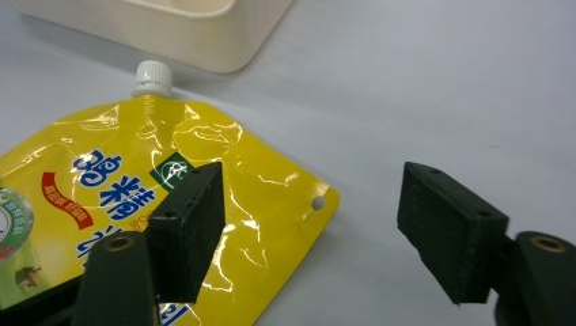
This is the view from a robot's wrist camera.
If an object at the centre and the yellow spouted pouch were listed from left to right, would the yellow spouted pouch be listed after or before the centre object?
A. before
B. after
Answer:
A. before
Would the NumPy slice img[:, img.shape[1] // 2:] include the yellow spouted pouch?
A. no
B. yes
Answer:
A. no
